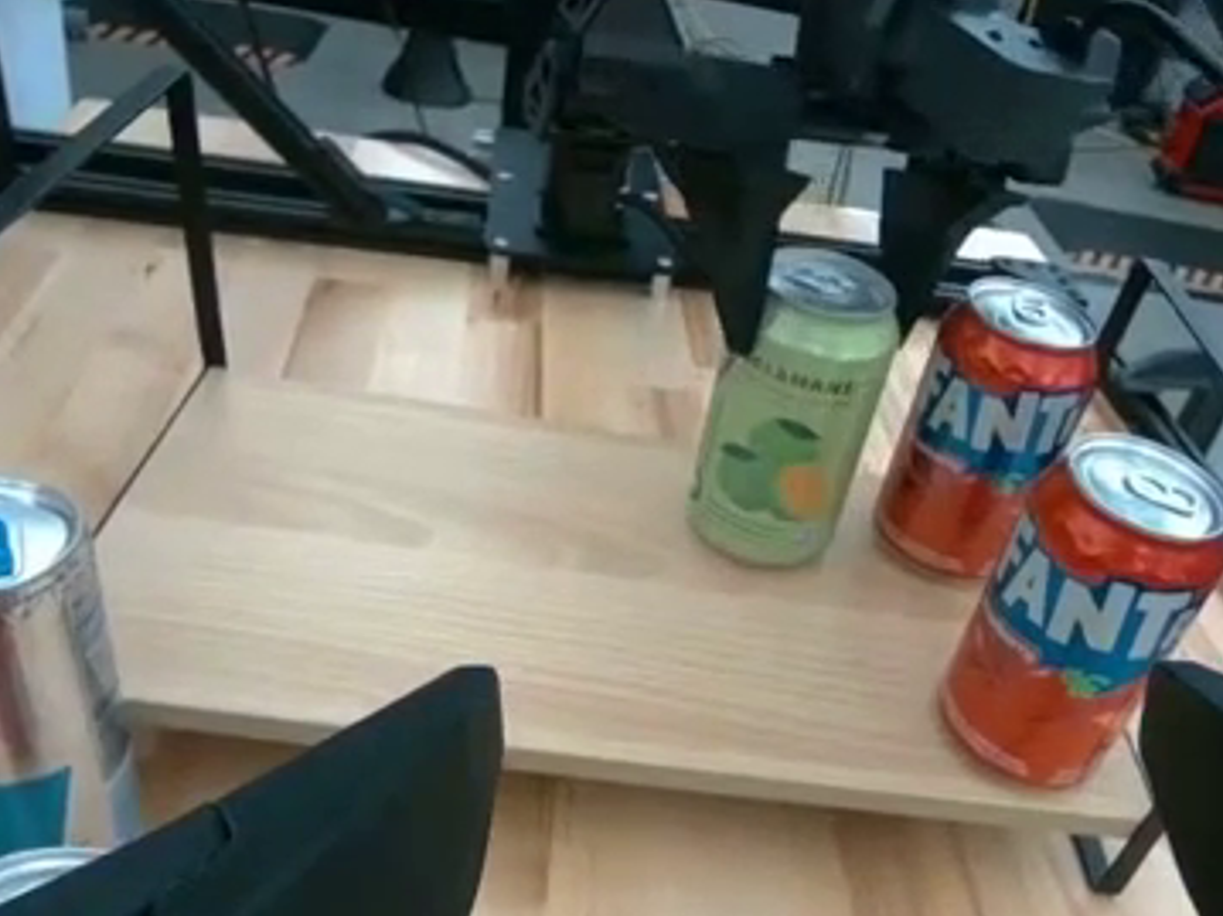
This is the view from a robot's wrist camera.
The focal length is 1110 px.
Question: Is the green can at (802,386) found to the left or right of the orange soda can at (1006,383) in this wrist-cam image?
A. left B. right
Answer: A

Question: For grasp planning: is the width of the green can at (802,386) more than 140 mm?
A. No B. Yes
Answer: A

